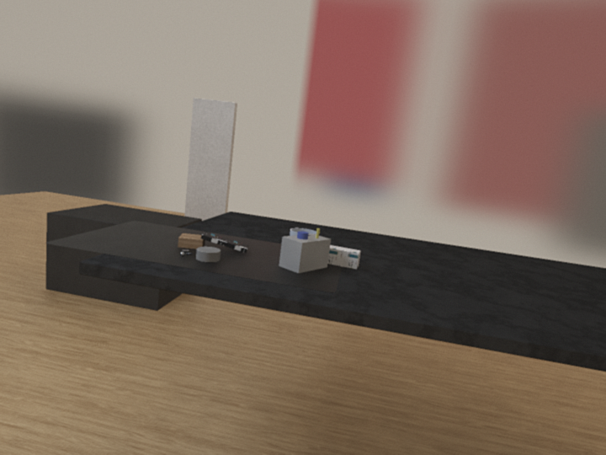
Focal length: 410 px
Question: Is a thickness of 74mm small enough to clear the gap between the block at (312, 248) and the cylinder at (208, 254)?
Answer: yes

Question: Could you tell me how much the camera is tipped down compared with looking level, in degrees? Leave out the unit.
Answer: 10

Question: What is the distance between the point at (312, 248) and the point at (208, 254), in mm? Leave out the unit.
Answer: 252

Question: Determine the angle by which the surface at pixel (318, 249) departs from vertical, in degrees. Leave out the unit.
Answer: 0

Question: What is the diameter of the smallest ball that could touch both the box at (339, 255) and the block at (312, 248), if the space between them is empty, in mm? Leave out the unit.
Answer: 23

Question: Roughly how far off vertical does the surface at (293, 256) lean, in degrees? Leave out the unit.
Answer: 0

